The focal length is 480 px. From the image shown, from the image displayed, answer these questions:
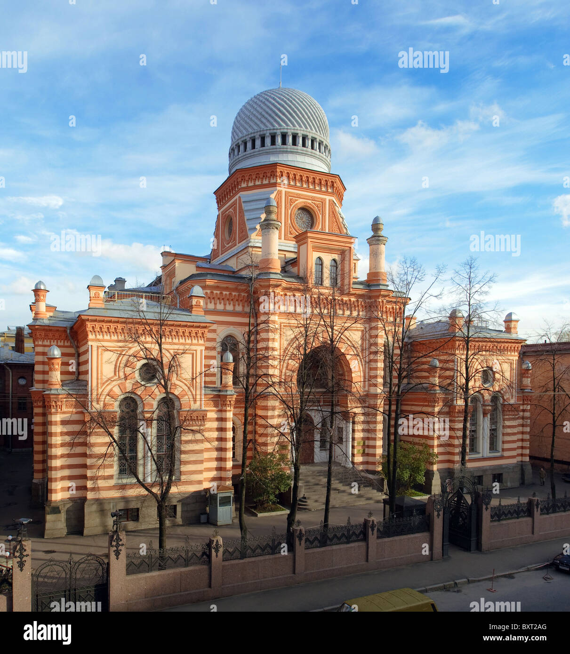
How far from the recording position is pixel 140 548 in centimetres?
1675

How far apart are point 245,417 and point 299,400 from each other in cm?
649

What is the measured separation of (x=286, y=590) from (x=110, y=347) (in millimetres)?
12110

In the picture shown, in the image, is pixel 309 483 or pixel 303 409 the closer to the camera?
pixel 303 409

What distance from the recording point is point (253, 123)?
34719 mm

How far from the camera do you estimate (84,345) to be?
862 inches

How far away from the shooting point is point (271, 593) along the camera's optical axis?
1462 cm

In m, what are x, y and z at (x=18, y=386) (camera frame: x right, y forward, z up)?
(-24.30, 43.47, -5.46)

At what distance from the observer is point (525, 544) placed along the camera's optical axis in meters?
19.9

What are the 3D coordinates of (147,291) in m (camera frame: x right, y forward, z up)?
(-10.68, 36.97, 2.79)

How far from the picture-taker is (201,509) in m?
22.0

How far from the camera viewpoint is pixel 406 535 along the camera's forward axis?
57.2ft

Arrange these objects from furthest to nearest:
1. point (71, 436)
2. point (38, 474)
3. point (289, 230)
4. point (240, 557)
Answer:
point (289, 230) → point (38, 474) → point (71, 436) → point (240, 557)

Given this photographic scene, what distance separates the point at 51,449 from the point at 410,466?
18338mm

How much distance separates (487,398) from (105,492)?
74.5 ft

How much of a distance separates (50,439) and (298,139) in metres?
25.3

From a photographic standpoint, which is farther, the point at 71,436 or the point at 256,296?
the point at 256,296

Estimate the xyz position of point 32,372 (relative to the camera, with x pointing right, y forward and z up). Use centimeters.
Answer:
(-2326, 4394, -418)

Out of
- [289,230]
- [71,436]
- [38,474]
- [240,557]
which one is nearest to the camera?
[240,557]

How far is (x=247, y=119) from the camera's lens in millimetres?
35250

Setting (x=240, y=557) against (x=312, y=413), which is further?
(x=312, y=413)

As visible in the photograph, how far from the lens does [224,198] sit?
3541cm

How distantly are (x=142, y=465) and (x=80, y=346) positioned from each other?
6.80 metres
